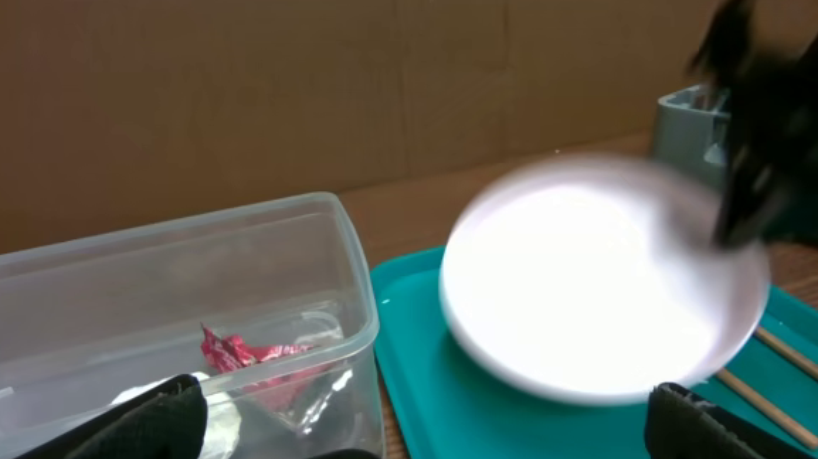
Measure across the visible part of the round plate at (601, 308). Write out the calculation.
Actual span ≈ 19.0 cm
Edges: (441, 280), (769, 280)
Span in pixels = 769 − 441 = 328 px
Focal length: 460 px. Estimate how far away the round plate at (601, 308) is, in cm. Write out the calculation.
Depth = focal length × actual span ÷ span in pixels = 460 × 19.0 ÷ 328 = 26.6 cm
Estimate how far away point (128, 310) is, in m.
0.353
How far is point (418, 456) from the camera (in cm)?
26.4
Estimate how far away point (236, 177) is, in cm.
56.5
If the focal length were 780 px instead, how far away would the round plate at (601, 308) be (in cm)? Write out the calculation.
Depth = focal length × actual span ÷ span in pixels = 780 × 19.0 ÷ 328 = 45.2 cm
